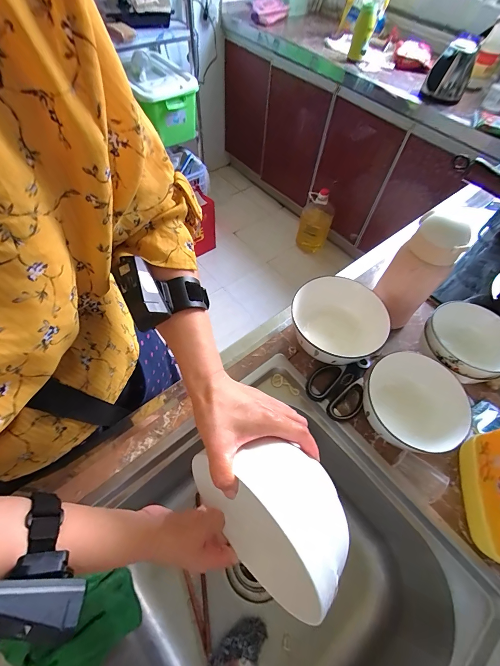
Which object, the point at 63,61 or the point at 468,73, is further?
the point at 468,73

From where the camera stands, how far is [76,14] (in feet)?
0.492

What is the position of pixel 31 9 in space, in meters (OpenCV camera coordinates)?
(-0.103, -0.153, 0.141)

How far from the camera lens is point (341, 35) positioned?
4.632ft

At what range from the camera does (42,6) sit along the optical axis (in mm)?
143

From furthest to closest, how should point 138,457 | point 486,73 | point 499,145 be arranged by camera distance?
point 486,73 > point 499,145 > point 138,457

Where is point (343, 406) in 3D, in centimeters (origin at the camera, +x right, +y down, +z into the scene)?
(14.5, 11.4, 46.5)

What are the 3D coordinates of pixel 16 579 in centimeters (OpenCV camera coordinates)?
(-16.8, 17.8, 21.6)

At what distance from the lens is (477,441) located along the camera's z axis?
399mm

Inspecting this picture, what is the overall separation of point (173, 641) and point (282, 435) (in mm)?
403

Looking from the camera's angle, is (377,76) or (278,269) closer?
(377,76)

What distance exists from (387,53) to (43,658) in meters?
2.183

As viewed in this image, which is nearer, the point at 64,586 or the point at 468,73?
the point at 64,586

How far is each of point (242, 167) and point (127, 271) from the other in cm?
203.9

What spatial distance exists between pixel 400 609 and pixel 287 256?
1.552m

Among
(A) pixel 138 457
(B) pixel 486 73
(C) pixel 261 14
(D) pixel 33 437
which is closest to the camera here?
(D) pixel 33 437

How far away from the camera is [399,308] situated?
0.488 m

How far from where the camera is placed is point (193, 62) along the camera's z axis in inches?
51.57

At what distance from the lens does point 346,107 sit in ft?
4.416

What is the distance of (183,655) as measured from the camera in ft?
1.409

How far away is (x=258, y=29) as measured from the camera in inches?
60.38

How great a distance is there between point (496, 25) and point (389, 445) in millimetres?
1577

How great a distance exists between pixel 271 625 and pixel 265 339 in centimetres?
44.9
